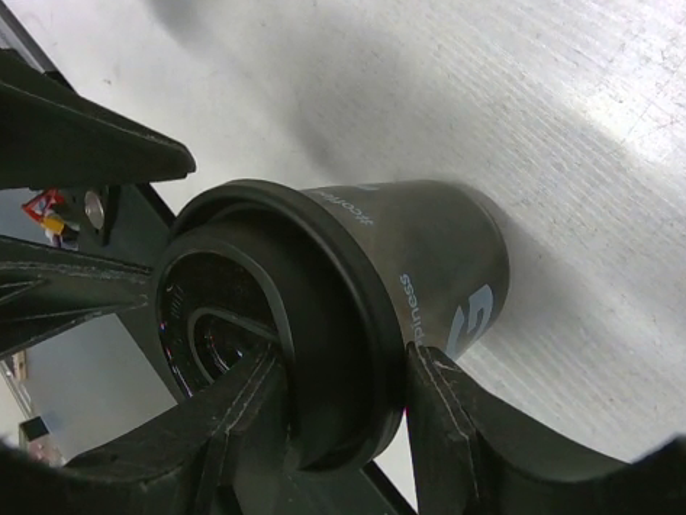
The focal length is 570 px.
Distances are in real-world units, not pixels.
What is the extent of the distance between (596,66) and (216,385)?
0.146m

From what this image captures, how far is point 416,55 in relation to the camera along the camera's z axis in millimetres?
218

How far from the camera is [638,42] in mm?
164

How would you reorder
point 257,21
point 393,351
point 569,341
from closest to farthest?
1. point 393,351
2. point 569,341
3. point 257,21

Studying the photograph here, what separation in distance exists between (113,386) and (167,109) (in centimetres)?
30.7

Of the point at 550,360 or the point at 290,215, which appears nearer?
the point at 290,215

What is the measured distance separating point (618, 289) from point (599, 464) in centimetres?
13.2

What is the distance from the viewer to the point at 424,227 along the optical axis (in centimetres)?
17.2

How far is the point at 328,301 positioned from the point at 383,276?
1.7 cm

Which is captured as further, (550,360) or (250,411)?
(550,360)

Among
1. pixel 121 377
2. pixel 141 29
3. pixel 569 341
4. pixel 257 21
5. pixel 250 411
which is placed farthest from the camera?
pixel 121 377

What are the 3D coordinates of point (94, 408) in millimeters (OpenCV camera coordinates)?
(-260, 159, 598)

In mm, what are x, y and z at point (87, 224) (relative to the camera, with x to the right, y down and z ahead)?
(-208, -27, 466)

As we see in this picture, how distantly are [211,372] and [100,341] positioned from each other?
418 mm

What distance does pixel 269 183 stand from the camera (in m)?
0.152

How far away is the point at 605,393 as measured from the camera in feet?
0.648

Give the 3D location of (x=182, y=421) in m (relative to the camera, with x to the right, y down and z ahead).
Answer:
(-0.026, 0.026, 0.092)

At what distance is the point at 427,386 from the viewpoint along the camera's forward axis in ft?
0.372

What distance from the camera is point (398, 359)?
5.42 inches

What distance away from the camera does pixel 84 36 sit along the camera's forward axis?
1.327ft

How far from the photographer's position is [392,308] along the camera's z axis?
0.451ft

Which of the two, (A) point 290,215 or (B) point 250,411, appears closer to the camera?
(B) point 250,411

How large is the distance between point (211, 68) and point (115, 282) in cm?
17.6
